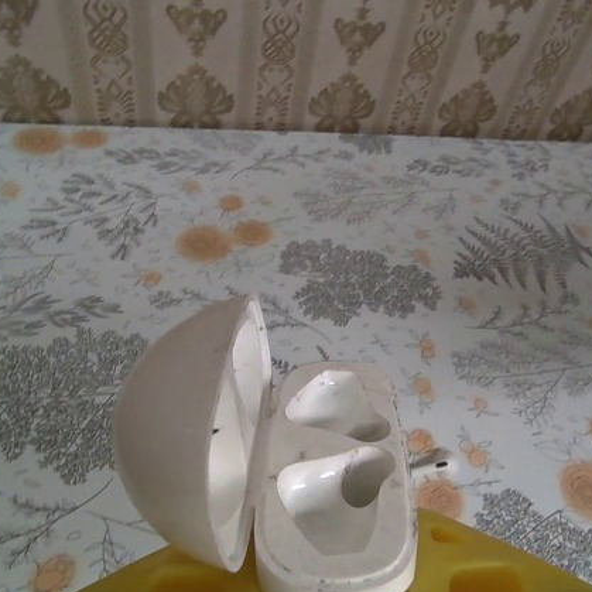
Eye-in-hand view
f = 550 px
### Determine whether the white charging case at column 222, row 452 is narrower than 0.03 meters.
No.

